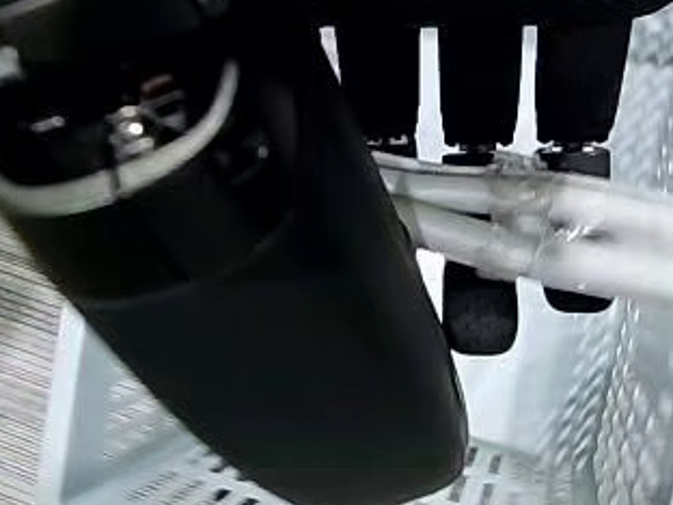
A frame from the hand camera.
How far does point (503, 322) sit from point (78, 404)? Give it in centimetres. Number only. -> 25.4
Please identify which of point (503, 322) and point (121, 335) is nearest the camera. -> point (121, 335)
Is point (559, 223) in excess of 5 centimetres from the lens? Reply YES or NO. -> YES
